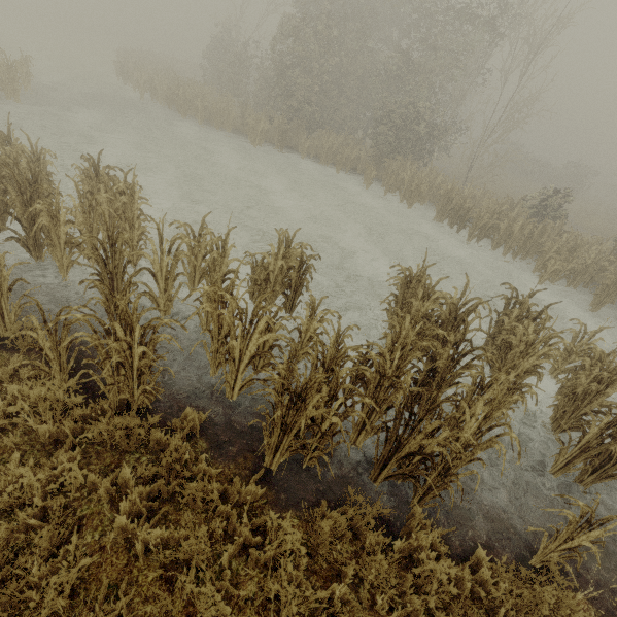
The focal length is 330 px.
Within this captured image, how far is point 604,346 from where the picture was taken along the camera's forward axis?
995 centimetres

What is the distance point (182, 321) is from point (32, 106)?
16.6 meters

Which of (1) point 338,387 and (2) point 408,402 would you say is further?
(2) point 408,402

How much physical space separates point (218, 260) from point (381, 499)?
179 inches

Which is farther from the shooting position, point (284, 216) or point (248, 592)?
point (284, 216)

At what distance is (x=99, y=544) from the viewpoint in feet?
10.8

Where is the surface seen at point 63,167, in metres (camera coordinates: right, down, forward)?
(-8.13, -4.69, 10.67)

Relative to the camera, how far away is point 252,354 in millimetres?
4533

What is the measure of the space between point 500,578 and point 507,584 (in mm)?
162

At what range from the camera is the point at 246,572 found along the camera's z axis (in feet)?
11.3

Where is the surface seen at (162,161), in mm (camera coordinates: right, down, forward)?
(-6156, -6196, 13603)

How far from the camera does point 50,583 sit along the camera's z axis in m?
2.53

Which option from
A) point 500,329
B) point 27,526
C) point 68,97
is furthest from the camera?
point 68,97

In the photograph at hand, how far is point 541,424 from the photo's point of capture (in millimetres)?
6558

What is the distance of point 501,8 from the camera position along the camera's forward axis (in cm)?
1699

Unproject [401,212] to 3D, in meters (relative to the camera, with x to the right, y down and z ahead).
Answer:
(4.49, -4.69, 16.08)

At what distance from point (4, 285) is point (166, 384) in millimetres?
2562

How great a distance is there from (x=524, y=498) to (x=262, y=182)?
13873 mm

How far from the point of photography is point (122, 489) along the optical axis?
3.71 metres

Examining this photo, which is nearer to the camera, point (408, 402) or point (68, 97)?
point (408, 402)

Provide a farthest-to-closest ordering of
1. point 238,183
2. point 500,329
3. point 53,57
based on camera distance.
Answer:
1. point 53,57
2. point 238,183
3. point 500,329

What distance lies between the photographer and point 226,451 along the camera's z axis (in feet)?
14.5
